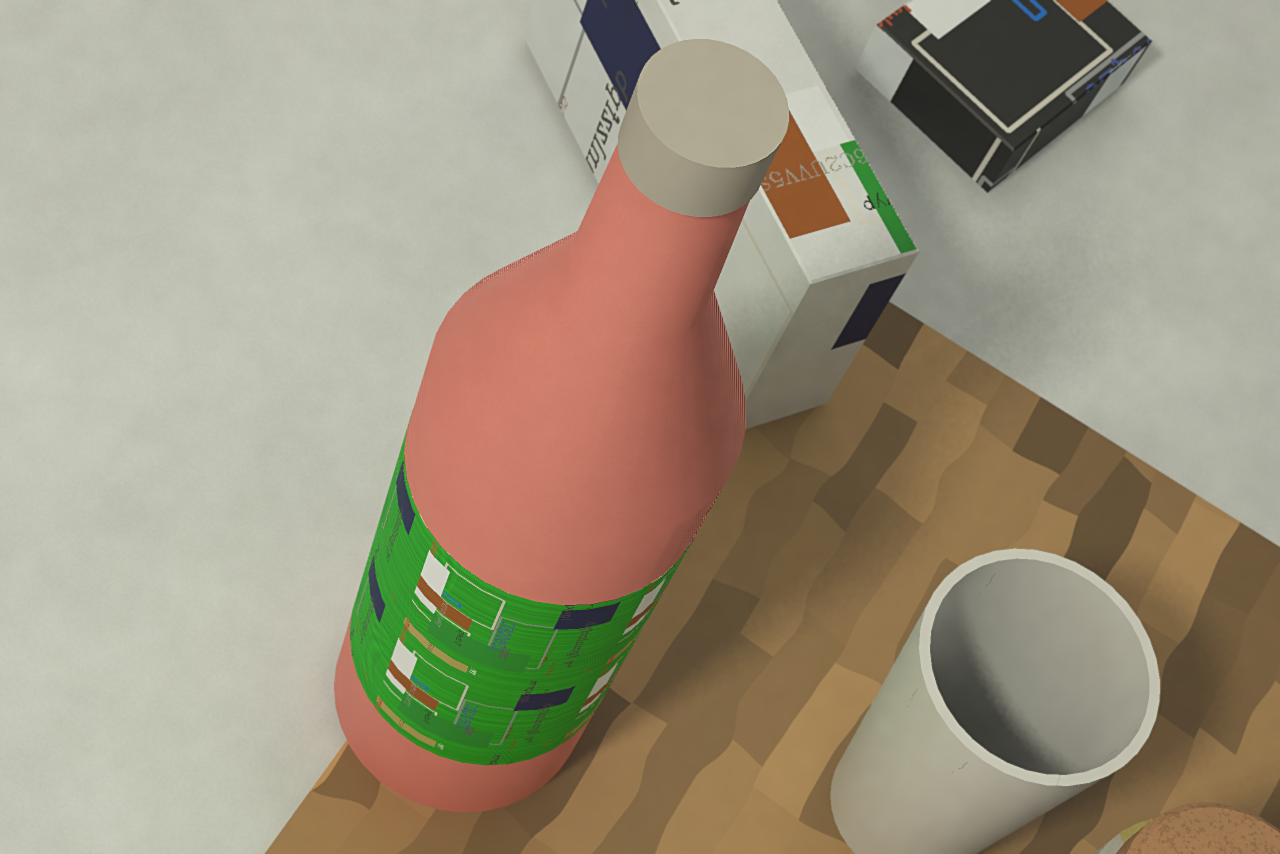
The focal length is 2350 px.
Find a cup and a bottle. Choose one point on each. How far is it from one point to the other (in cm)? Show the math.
Cup: pixel (1014, 692), depth ≈ 68.8 cm
Bottle: pixel (561, 455), depth ≈ 51.3 cm
Difference in the image plane ≈ 14.6 cm
Depth difference = 68.8 − 51.3 = 17.5 cm
Distance = √(difference in the image plane² + depth difference²) = √(14.6² + 17.5²) = 22.8 cm
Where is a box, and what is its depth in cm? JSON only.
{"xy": [999, 73], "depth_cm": 83.5}
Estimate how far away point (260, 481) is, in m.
0.724
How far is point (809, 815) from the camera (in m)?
0.711
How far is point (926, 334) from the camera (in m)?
0.806
